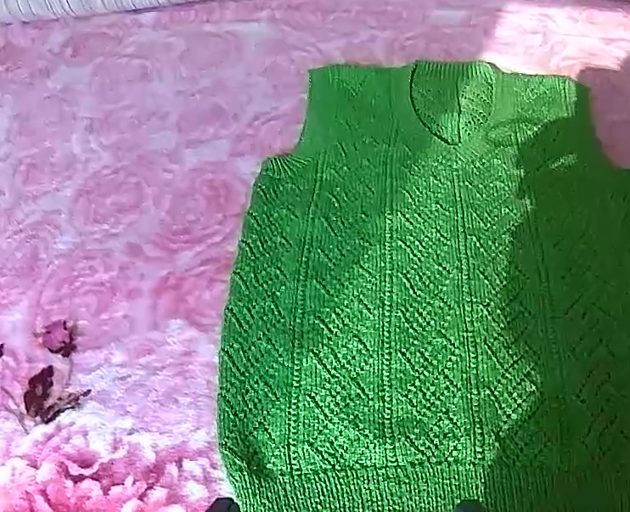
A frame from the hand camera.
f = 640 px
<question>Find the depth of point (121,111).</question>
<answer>78.3 cm</answer>
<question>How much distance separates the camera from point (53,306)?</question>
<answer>57.8 cm</answer>
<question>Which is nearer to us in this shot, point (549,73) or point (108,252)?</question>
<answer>point (108,252)</answer>
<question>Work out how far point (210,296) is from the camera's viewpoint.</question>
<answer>56.4 cm</answer>
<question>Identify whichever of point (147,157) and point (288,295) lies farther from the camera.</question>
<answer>point (147,157)</answer>
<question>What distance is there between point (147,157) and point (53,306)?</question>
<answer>21.8 cm</answer>
